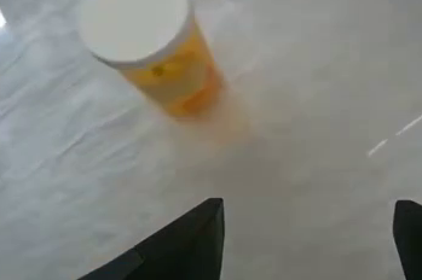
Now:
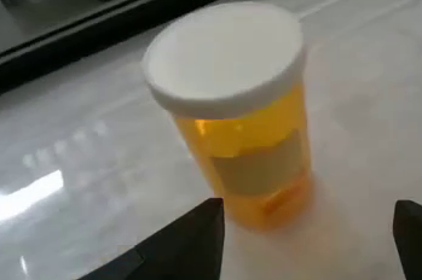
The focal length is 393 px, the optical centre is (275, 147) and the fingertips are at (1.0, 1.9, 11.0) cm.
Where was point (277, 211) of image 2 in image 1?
[194, 105]
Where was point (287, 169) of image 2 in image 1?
[197, 79]
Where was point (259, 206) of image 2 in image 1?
[180, 104]
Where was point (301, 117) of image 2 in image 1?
[203, 47]
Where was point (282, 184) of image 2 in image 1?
[195, 89]
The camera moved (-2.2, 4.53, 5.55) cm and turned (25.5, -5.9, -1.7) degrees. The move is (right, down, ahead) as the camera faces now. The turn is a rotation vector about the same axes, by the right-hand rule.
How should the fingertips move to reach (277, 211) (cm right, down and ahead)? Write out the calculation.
Same point in image 1: (194, 105)
Lens distortion: small
Corrected for the turn = (194, 105) rotated by (-25.5, 5.9, 1.7) degrees = (232, 283)
Disparity in y = 283 - 211 = 72 px
Pixels from centre = 283 - 147 = 136 px
Depth = (focal length × move down - pixels from centre × move ahead) / disparity = (393 × 4.53 - 136 × 5.55) / 72 = (1780.29 - 754.8) / 72 = 1025.49 / 72 = 14.2 cm
Right of the camera = (x - centre x) × depth / focal length = (277 - 275) × 14.2 / 393 = 0.1 cm
Down from the camera = (y - centre y) × depth / focal length = (211 - 147) × 14.2 / 393 = 2.3 cm
Offset = (right, down, depth) - fingertips = (0.1, 2.3, 14.2) - (1.0, 1.9, 11.0) = (-0.9, 0.4, 3.2) cm
Would closing now pinch that exact spot? no
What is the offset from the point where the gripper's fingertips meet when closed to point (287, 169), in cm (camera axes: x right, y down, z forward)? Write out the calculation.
Same point in image 1: (197, 79)
Lens distortion: small
Corrected for the turn = (197, 79) rotated by (-25.5, 5.9, 1.7) degrees = (237, 255)
Disparity in y = 255 - 169 = 86 px
Pixels from centre = 255 - 147 = 108 px
Depth = (focal length × move down - pixels from centre × move ahead) / disparity = (393 × 4.53 - 108 × 5.55) / 86 = (1780.29 - 599.4) / 86 = 1180.89 / 86 = 13.7 cm
Right of the camera = (x - centre x) × depth / focal length = (287 - 275) × 13.7 / 393 = 0.4 cm
Down from the camera = (y - centre y) × depth / focal length = (169 - 147) × 13.7 / 393 = 0.8 cm
Offset = (right, down, depth) - fingertips = (0.4, 0.8, 13.7) - (1.0, 1.9, 11.0) = (-0.6, -1.1, 2.7) cm
Would closing now pinch that exact spot? no
